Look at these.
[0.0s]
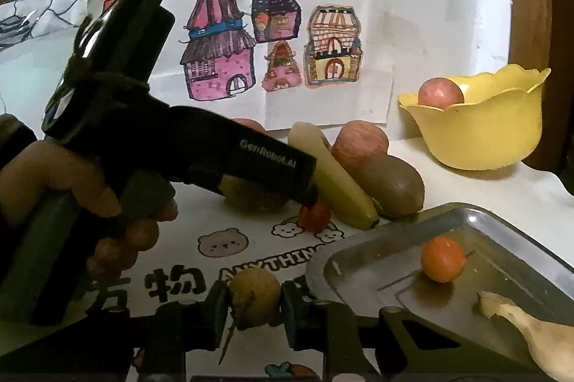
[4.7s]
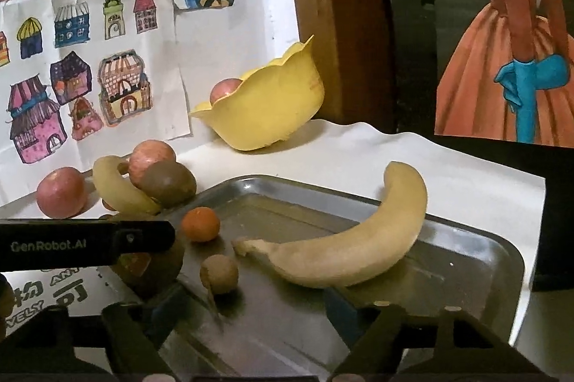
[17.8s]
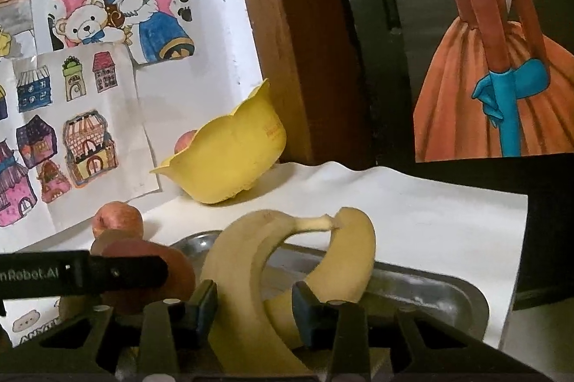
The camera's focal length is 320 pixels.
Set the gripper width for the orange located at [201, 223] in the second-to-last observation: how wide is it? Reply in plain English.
Probably around 3.6 centimetres.
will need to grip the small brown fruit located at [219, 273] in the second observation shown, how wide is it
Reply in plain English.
roughly 2.7 centimetres
